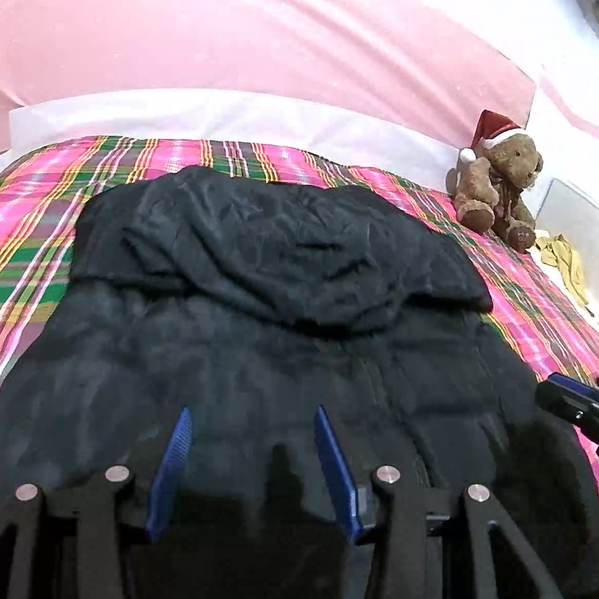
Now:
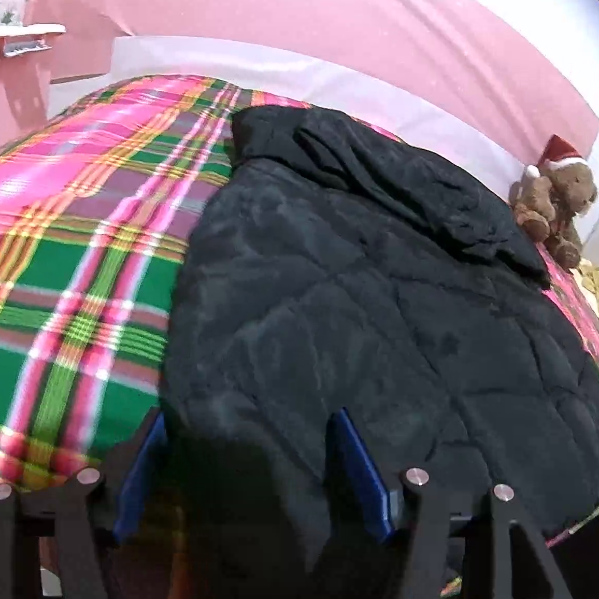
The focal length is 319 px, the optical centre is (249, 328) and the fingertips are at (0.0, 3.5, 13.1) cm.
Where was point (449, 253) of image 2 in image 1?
[325, 339]
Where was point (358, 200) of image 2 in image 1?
[192, 306]
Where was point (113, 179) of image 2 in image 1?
out of view
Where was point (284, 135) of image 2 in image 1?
[112, 238]
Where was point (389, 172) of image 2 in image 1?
[232, 256]
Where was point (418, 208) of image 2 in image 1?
[267, 299]
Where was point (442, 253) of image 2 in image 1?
[310, 345]
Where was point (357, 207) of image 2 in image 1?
[180, 324]
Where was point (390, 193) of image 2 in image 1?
[235, 283]
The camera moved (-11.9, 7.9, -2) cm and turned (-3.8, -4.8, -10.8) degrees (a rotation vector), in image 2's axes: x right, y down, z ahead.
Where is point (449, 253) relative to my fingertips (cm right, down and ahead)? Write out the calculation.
Same point in image 1: (325, 339)
Lens distortion: too large to triangulate
Depth by eye ≈ 25.8 cm
Right of the camera ≈ 19.3 cm
Down from the camera ≈ -7.2 cm
From the fingertips = (right, down, depth) - fingertips = (19.3, -7.2, 25.8) - (0.0, 3.5, 13.1) = (19.3, -10.7, 12.7) cm
Would the fingertips close on that exact spot? no
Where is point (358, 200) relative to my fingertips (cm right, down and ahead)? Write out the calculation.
Same point in image 1: (192, 306)
Lens distortion: too large to triangulate
Depth by eye ≈ 25.0 cm
Right of the camera ≈ 9.5 cm
Down from the camera ≈ -11.2 cm
From the fingertips = (right, down, depth) - fingertips = (9.5, -11.2, 25.0) - (0.0, 3.5, 13.1) = (9.5, -14.7, 11.9) cm
Would the fingertips close on that exact spot? no
